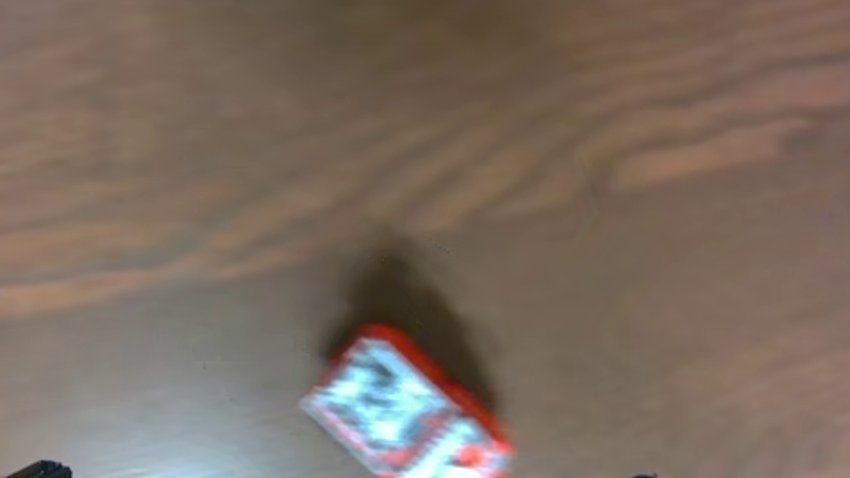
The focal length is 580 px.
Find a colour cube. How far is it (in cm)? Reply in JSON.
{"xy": [388, 404], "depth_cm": 24.4}
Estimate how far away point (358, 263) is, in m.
0.307
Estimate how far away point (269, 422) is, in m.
0.308
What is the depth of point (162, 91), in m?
0.298
